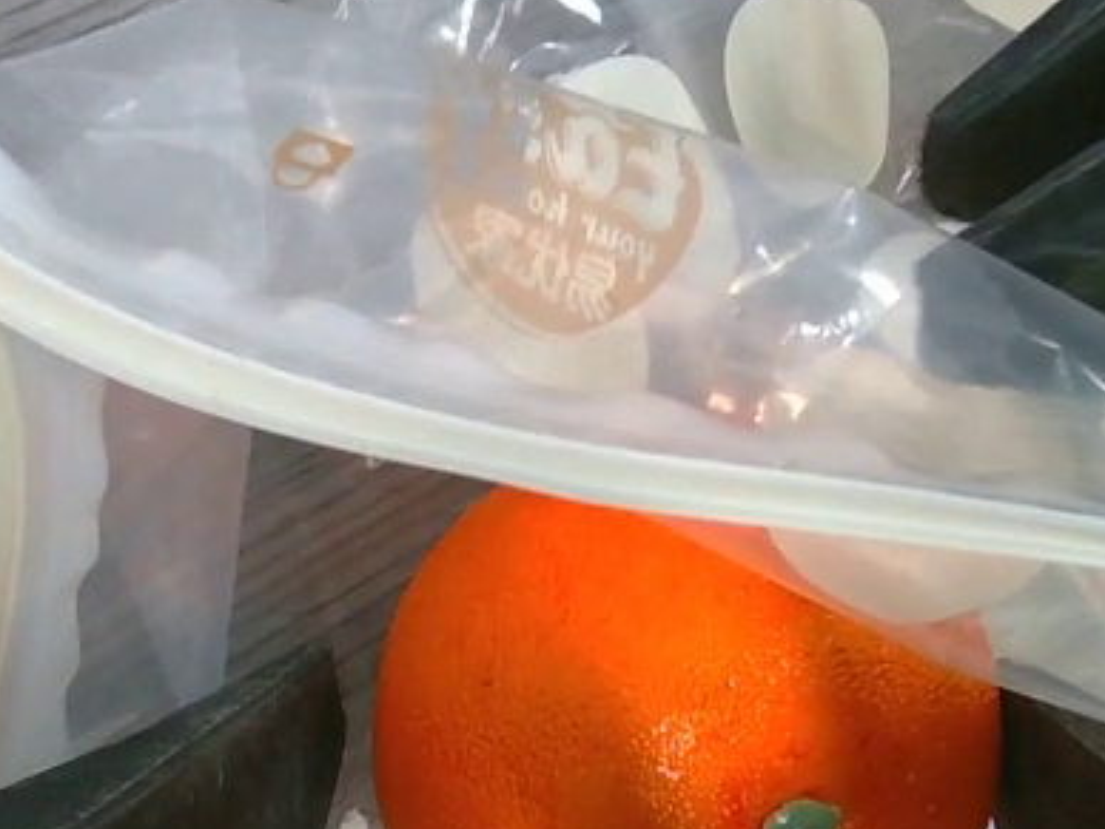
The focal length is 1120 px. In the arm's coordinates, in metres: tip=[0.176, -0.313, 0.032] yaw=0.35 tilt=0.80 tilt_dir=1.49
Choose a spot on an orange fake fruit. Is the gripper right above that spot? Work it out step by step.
Orange fake fruit: at (682, 804)
Spot straight below the gripper: (656, 681)
Offset right in the picture ≈ -0.014 m (measured parallel to the ground, though from here the point appears right of the landing spot)
Offset up in the picture ≈ 0.000 m
Picture right, in the arm's axes = (cos(yaw), sin(yaw)) = (cos(0.35), sin(0.35)) = (0.939, 0.343)
Picture up, in the arm's axes = (-sin(yaw), cos(yaw)) = (-0.343, 0.939)
Move = offset right · picture right + offset up · picture up = -0.014 · (0.939, 0.343) + 0.000 · (-0.343, 0.939) = (-0.013, -0.005) m
Target = tip + move = (0.176, -0.313) + (-0.013, -0.005) = (0.163, -0.318) m
Length of the move = √((-0.013)² + (-0.005)²) = 0.014 m
Lined up (within 0.02 m)? 0.014 < 0.02, so yes
